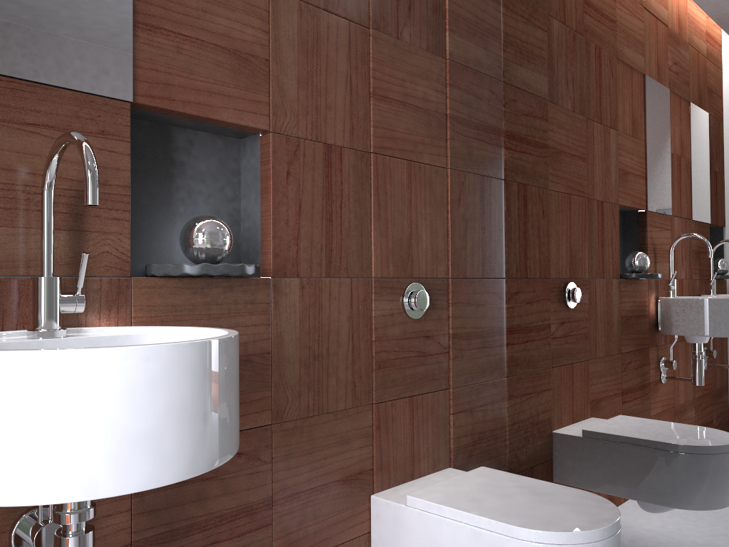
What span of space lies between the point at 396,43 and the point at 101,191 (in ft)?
3.01

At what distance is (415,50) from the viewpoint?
173cm

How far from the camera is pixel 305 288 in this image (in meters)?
1.44

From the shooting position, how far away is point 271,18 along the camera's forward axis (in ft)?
4.55

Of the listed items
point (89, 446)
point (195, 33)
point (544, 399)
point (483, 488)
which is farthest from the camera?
point (544, 399)

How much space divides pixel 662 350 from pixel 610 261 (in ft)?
0.92

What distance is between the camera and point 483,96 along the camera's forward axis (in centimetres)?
195

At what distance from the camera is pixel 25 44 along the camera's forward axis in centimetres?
102

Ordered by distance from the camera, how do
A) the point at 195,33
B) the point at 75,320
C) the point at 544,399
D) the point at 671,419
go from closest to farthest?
1. the point at 75,320
2. the point at 195,33
3. the point at 671,419
4. the point at 544,399

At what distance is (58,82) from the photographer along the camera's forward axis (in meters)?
1.06

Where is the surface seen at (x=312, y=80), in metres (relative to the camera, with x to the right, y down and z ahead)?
(-0.12, -0.45, 1.47)

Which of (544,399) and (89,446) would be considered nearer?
(89,446)

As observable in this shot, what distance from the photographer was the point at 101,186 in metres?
1.11

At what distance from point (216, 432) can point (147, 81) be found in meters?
0.70

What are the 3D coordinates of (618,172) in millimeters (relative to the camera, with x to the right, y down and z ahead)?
(715, -286, 1778)

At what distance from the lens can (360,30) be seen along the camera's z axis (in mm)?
1586

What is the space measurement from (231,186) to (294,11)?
424mm

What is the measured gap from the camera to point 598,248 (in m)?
1.82

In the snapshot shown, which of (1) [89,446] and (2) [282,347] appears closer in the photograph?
(1) [89,446]

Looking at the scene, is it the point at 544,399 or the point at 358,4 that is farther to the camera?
the point at 544,399

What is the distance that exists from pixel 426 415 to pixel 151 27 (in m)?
1.17

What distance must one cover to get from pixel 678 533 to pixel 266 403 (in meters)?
1.15

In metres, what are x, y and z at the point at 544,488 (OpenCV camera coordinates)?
(0.44, 0.52, 1.53)
